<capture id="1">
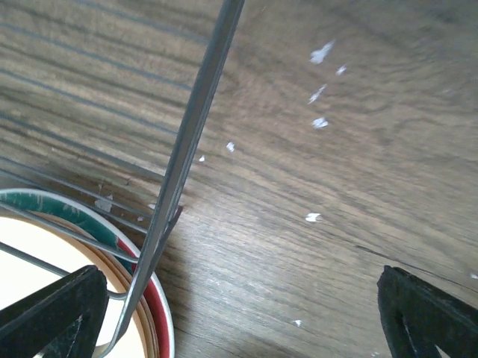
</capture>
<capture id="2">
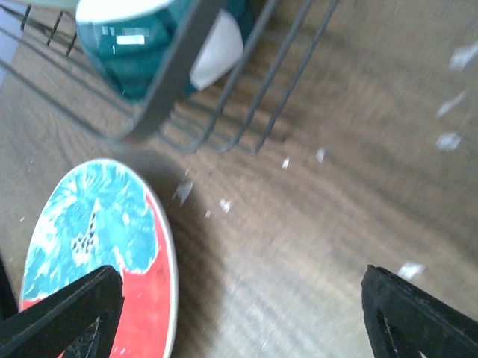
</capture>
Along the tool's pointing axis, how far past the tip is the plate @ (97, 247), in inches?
5.5 inches from the fingertips.
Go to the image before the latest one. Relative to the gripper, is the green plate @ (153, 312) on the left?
Yes.
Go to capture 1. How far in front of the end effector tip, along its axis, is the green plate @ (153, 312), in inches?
3.1 inches ahead.
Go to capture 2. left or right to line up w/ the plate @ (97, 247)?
Hmm, left.
